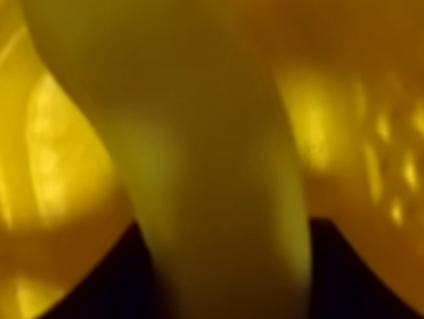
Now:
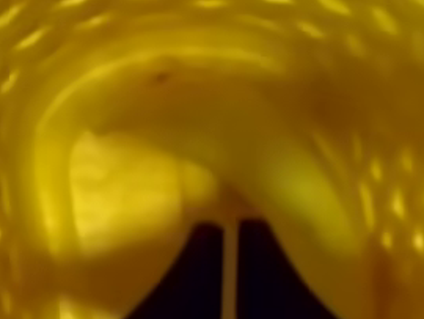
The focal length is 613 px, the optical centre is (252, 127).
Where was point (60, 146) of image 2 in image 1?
[15, 98]
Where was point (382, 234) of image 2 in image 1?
[391, 207]
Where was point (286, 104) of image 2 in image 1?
[274, 47]
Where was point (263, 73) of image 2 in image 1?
[247, 10]
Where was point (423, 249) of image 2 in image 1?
out of view
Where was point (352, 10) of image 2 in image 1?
out of view
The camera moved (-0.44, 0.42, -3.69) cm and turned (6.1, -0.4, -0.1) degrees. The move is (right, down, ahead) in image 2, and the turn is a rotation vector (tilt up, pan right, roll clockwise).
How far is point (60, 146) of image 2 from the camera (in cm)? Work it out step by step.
Match in image 1: (15, 98)
Lens distortion: too large to triangulate
Depth by eye ≈ 24.1 cm
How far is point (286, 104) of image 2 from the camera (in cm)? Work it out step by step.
Match in image 1: (274, 47)
Lens distortion: small
With the camera's turn undone = (274, 47) rotated by (-6.1, 0.4, 0.1) degrees = (278, 113)
Disparity in y = 113 - 104 = 9 px, too small to triangulate
Depth by eye ≈ 24.6 cm
